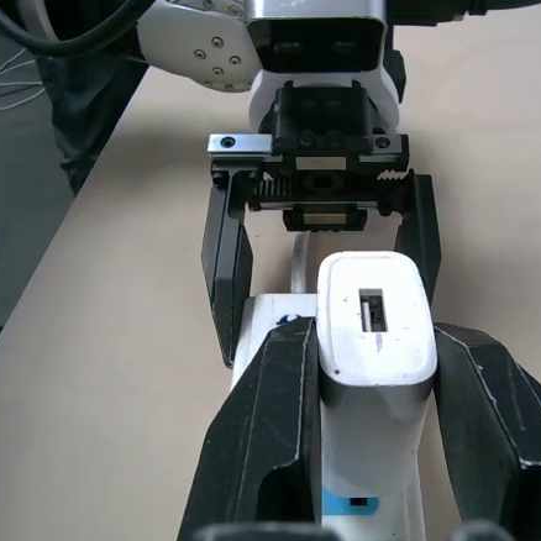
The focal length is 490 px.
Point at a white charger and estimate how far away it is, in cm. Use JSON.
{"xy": [376, 322], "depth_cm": 9.8}
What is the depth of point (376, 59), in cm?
16.2
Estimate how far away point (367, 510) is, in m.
0.118
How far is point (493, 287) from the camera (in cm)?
21.9
